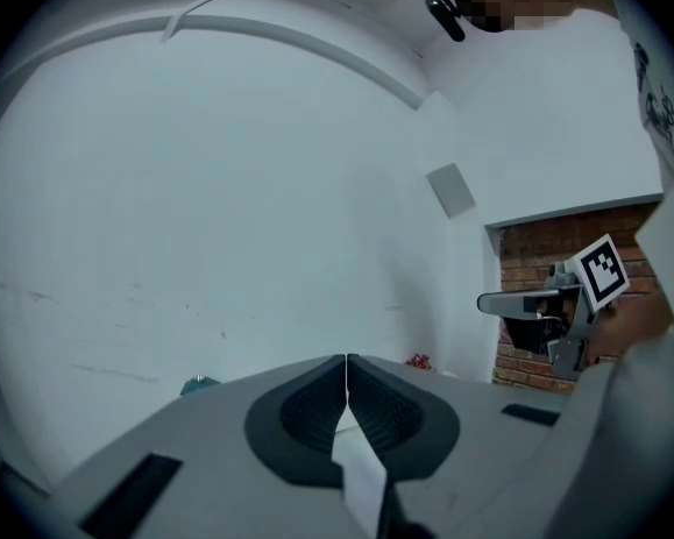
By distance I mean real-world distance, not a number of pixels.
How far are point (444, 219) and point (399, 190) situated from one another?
30.5 centimetres

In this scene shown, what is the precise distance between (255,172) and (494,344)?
1150 mm

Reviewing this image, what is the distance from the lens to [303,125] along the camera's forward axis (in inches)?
17.51

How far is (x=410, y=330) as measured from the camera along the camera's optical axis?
57.3 centimetres

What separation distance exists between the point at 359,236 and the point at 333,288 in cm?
16.8

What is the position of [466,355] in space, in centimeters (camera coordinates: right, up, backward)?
(54.6, -36.7, -59.7)

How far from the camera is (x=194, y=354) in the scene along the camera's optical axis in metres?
0.294

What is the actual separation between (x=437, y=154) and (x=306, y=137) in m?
0.618

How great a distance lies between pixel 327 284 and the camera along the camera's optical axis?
44.7cm

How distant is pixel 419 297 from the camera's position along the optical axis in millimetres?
606

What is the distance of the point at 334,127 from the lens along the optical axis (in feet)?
1.623

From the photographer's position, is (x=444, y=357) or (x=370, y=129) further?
(x=444, y=357)

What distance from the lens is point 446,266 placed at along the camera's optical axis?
70.9 centimetres

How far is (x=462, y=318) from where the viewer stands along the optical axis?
2.108 ft

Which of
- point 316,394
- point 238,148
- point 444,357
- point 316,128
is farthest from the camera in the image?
point 444,357

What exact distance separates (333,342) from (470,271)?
25.17 inches

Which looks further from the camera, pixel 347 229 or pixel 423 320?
pixel 423 320

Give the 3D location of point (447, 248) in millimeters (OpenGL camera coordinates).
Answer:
(508, 98, -724)

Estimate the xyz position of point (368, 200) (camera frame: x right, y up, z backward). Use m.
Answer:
(0.099, 0.219, -0.530)

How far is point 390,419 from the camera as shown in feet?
0.213

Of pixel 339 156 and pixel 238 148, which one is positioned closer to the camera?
pixel 238 148

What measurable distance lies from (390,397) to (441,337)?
2.531 feet

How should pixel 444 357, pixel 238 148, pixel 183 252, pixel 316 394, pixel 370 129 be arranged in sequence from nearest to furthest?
pixel 316 394 < pixel 183 252 < pixel 238 148 < pixel 370 129 < pixel 444 357
